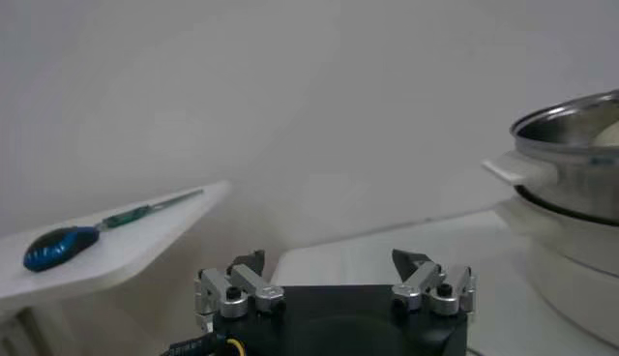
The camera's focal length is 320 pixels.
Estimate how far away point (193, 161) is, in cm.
69.7
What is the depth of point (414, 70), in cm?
61.3
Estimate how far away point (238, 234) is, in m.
0.745
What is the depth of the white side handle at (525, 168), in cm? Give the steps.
Actual size ≈ 6.9 cm
Endpoints: (486, 168), (555, 168)
Size in the image = 555 − 486 = 69 px
Depth = focal length × actual size / size in the image = 320 × 6.9 / 69 = 32.0 cm
